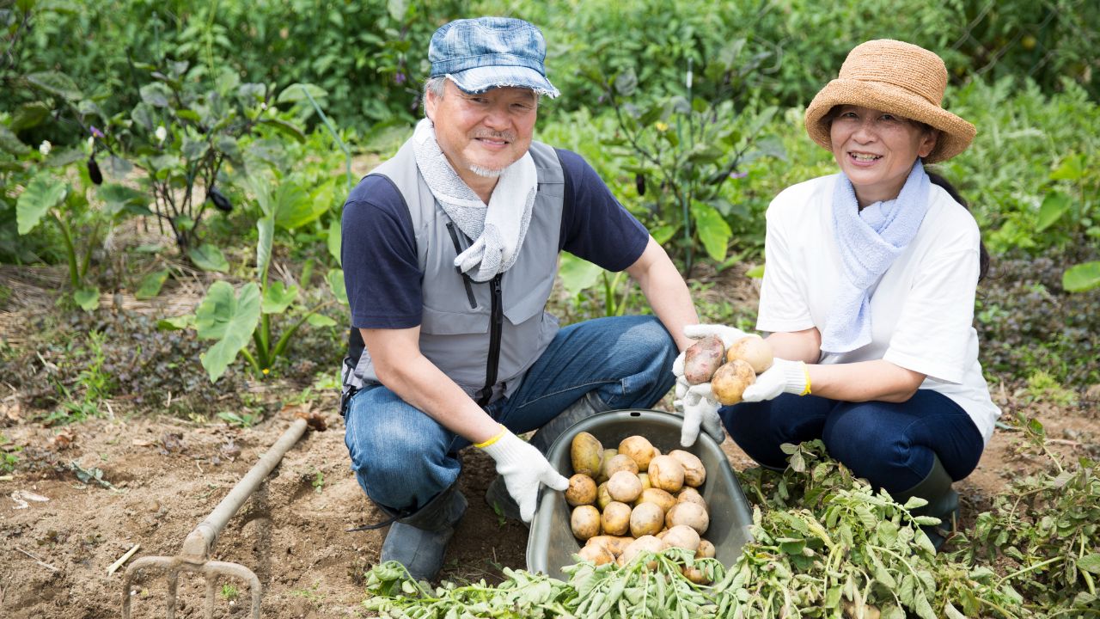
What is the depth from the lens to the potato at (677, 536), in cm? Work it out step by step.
Edge pixels: (658, 535), (700, 541)
Actual size parallel to the image plane ≈ 9.4 cm
Apparent size = √((700 - 658)² + (541 - 535)²) = 42 px
Focal length ≈ 900 px
Distance from the camera = focal length × actual size / apparent size = 900 × 9.4 / 42 = 201.4 cm
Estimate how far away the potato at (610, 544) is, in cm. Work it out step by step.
Edge pixels: (586, 541), (628, 545)
Actual size parallel to the image plane ≈ 9.7 cm
Apparent size = √((628 - 586)² + (545 - 541)²) = 42 px
Distance from the camera = focal length × actual size / apparent size = 900 × 9.7 / 42 = 207.9 cm
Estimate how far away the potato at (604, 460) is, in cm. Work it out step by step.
Edge pixels: (611, 448), (600, 482)
Actual size parallel to the image plane ≈ 9.1 cm
Apparent size = √((611 - 600)² + (482 - 448)²) = 36 px
Distance from the camera = focal length × actual size / apparent size = 900 × 9.1 / 36 = 227.5 cm
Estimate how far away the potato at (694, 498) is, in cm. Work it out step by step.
Edge pixels: (676, 497), (707, 505)
Actual size parallel to the image plane ≈ 7.6 cm
Apparent size = √((707 - 676)² + (505 - 497)²) = 32 px
Distance from the camera = focal length × actual size / apparent size = 900 × 7.6 / 32 = 213.8 cm
